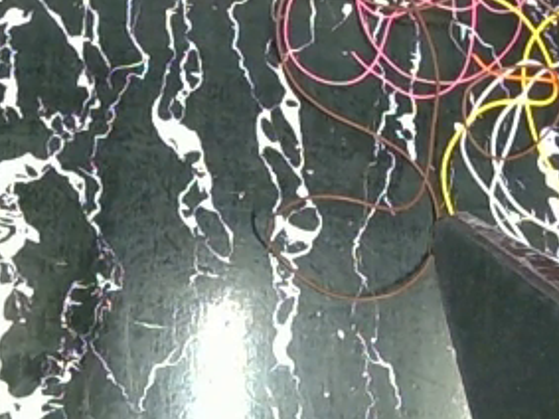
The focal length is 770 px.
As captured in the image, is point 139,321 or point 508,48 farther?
point 508,48

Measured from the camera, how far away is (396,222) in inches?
16.41

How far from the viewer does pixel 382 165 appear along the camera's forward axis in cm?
41.9

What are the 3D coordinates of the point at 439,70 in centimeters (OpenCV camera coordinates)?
(9.0, -7.9, 43.7)

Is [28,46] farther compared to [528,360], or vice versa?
[28,46]

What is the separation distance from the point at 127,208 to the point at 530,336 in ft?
0.95

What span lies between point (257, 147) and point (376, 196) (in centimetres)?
6.9

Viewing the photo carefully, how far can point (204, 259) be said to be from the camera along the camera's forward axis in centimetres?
38.6

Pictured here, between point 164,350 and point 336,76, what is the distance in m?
0.17

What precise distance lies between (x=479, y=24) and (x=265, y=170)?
0.519ft

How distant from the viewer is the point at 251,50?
408 millimetres

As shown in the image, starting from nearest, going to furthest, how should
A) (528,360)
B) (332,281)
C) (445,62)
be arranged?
(528,360) → (332,281) → (445,62)

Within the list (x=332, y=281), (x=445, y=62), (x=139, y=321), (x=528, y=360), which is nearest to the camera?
(x=528, y=360)

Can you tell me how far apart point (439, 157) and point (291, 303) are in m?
0.12

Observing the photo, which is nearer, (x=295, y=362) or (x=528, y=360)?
(x=528, y=360)

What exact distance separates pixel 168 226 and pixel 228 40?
0.10 metres

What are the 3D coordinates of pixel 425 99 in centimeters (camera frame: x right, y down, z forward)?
(8.1, -6.2, 43.2)

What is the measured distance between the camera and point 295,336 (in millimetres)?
394

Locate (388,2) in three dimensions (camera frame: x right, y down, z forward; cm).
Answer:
(6.2, -11.8, 43.4)

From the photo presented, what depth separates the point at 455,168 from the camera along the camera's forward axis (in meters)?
0.43

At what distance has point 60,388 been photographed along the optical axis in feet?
1.18

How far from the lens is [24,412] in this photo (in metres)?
0.35

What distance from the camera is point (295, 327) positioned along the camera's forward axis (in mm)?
394
